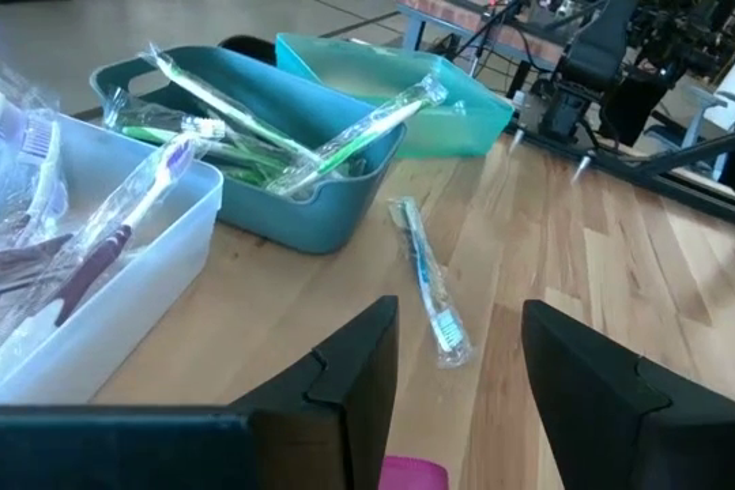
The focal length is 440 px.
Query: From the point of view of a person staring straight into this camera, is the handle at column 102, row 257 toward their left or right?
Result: right
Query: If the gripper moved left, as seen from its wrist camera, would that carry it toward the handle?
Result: yes
